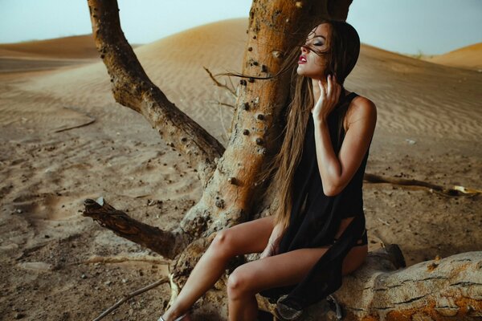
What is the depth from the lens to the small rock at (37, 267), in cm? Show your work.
Opposite edges: (17, 266), (53, 266)
Actual span across the line of sight ≈ 27.7 cm
Span in the image = 53 − 17 = 36 px
Focal length ≈ 380 px
Depth = focal length × actual span / span in the image = 380 × 27.7 / 36 = 292.4 cm
